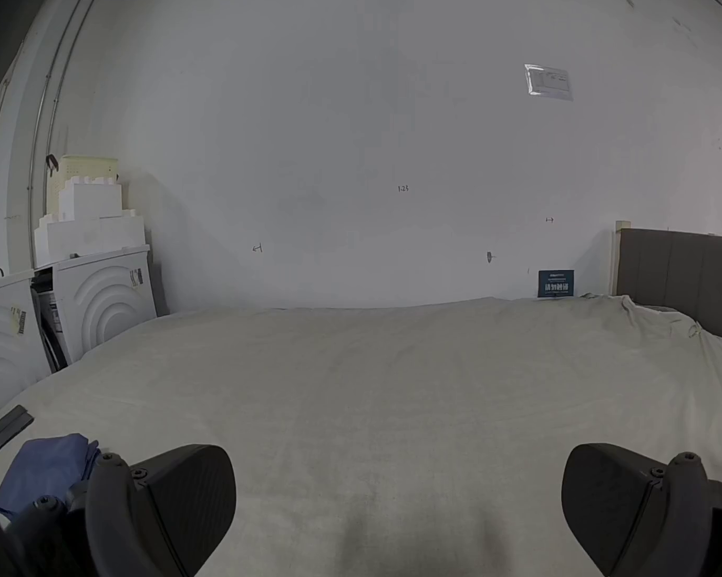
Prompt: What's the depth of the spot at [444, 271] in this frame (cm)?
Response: 114.4 cm.

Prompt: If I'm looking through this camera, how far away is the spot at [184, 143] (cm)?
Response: 122.0 cm.

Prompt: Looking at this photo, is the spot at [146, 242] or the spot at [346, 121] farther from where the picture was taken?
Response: The spot at [146, 242].

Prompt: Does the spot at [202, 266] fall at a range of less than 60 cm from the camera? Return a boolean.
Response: False

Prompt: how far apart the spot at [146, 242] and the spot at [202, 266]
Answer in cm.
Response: 43.5 cm.

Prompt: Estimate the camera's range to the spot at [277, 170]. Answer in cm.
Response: 117.6 cm.

